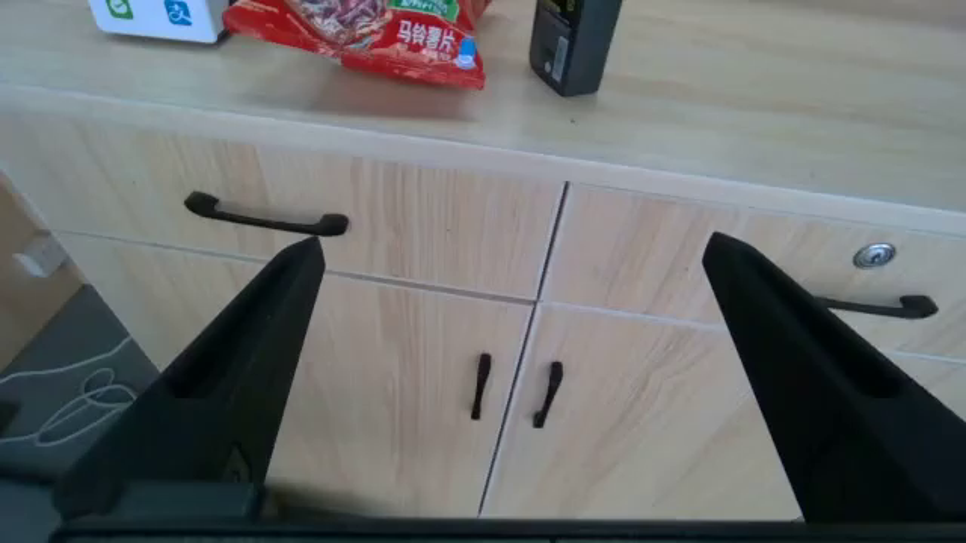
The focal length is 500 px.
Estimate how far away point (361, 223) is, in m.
0.394
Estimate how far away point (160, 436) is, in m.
0.070
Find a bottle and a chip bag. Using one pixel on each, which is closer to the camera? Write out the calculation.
Bottle: pixel (574, 42), depth ~ 35.2 cm
Chip bag: pixel (363, 30), depth ~ 31.2 cm
Depths: 31.2 < 35.2
Closer to the camera: chip bag
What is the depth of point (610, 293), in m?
0.433
